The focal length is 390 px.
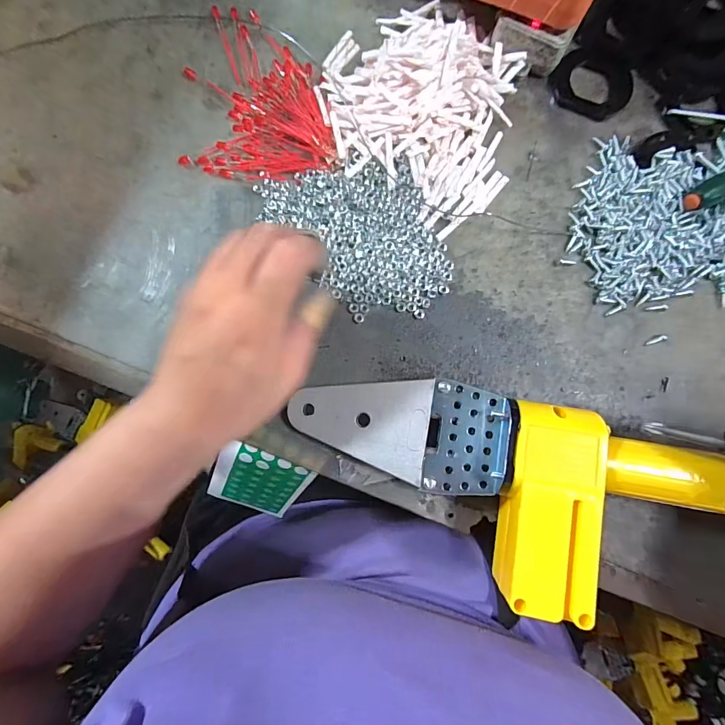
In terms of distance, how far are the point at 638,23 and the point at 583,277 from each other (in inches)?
8.13

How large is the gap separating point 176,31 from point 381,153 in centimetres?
18.9

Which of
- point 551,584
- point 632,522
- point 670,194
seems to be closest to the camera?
point 551,584

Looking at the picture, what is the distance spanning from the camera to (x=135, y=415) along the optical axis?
0.704ft

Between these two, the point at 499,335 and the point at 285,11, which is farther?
the point at 285,11

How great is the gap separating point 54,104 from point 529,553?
0.44 meters

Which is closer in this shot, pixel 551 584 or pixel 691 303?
pixel 551 584

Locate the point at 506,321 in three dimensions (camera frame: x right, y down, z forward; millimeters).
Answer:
(103, -29, 275)

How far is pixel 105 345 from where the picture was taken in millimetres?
271

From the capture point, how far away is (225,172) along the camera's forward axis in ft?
0.93

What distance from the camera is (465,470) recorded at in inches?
9.26

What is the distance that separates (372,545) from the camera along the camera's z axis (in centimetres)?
30.2

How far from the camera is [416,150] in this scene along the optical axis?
27.8cm

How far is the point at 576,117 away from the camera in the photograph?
0.29 meters

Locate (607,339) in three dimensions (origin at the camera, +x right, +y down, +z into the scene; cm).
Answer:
(17.4, -1.6, 27.4)

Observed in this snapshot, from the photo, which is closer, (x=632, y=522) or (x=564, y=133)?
(x=632, y=522)

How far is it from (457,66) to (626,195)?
6.04 inches

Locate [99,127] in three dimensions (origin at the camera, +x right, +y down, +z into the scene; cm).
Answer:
(-19.5, -17.4, 28.6)

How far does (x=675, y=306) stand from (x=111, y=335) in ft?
1.31

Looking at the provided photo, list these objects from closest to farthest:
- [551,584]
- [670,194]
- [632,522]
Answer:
[551,584]
[632,522]
[670,194]

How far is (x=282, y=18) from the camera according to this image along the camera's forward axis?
30.1cm

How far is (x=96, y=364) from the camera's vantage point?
0.884ft

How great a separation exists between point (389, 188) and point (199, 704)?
0.30 meters
